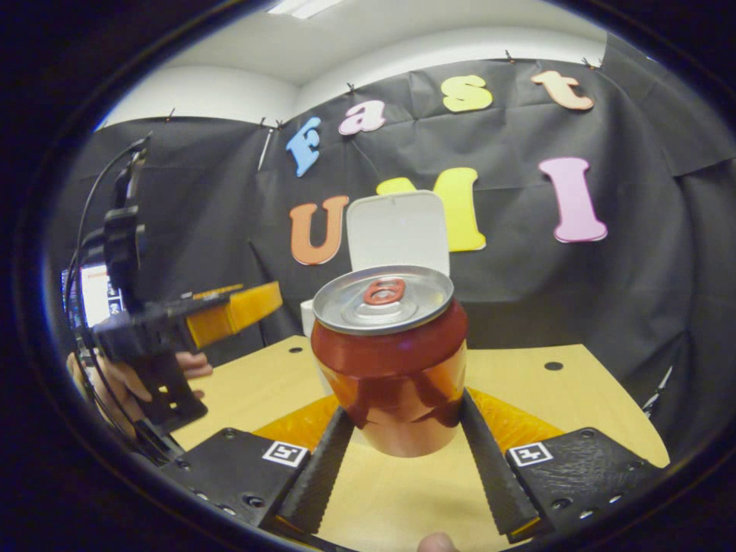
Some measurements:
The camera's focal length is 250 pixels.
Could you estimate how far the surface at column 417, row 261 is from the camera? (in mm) 447 millimeters
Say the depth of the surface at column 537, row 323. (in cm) 60.5 centimeters
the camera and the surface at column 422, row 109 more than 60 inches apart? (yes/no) No
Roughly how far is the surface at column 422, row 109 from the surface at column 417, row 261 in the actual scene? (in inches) 31.2 inches
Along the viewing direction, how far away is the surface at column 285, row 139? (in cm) 115.7 centimeters
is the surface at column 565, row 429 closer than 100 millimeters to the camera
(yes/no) No
